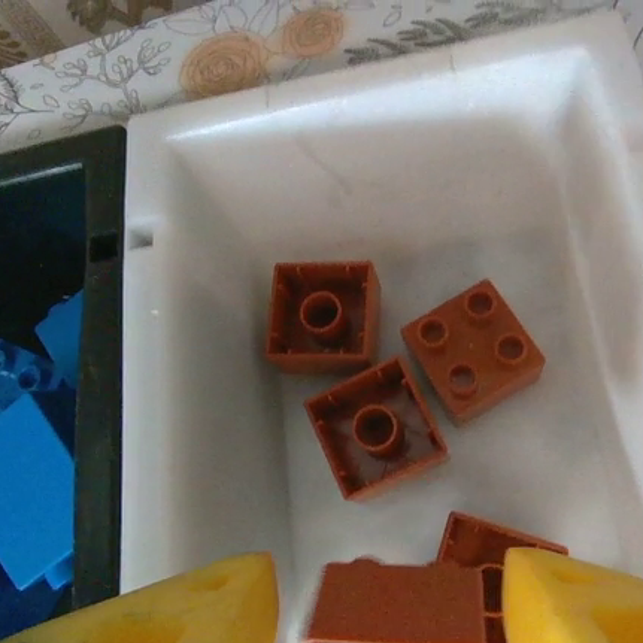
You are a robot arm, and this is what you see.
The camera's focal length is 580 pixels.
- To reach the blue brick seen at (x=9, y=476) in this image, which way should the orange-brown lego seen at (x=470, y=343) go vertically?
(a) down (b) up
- (a)
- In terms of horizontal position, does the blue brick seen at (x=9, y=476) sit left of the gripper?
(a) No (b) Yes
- (b)
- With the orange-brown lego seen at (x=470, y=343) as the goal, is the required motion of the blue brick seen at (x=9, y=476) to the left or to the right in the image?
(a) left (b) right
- (b)
